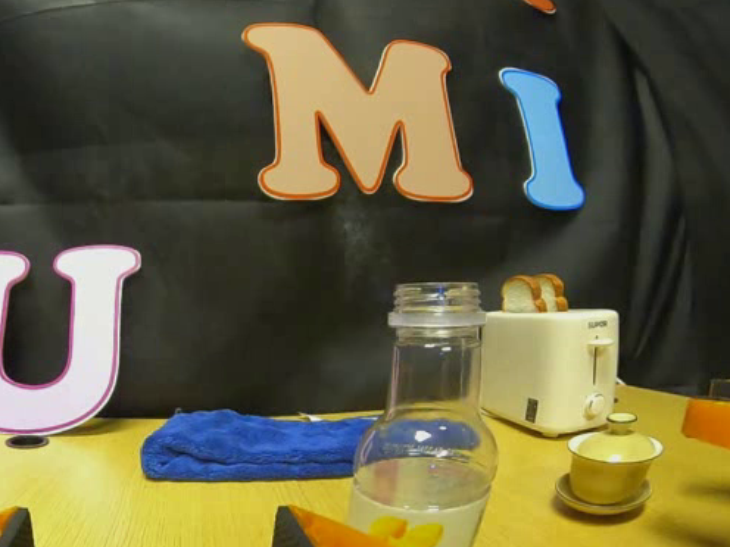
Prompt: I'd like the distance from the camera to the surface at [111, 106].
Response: 57.7 cm

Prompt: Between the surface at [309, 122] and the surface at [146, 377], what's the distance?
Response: 49.8 cm

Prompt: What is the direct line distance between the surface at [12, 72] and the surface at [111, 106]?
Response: 17.8 cm

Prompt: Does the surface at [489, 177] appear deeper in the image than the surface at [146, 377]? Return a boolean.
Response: true

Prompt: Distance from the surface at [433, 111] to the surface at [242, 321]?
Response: 52.2 cm

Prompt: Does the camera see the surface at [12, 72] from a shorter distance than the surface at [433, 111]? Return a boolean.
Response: true

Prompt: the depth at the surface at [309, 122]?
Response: 68.8 cm

